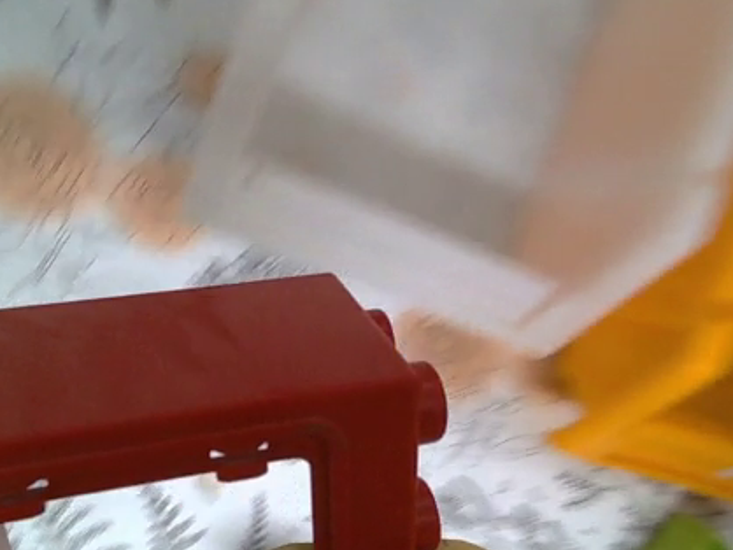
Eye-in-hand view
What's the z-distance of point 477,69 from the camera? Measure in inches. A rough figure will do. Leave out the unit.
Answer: 9
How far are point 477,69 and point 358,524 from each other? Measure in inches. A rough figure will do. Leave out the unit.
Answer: 8
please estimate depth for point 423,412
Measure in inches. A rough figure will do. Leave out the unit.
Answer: 3
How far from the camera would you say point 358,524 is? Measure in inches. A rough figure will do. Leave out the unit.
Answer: 3
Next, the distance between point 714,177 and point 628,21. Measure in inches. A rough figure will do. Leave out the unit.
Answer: 4
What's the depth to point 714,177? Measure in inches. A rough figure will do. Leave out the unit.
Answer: 7
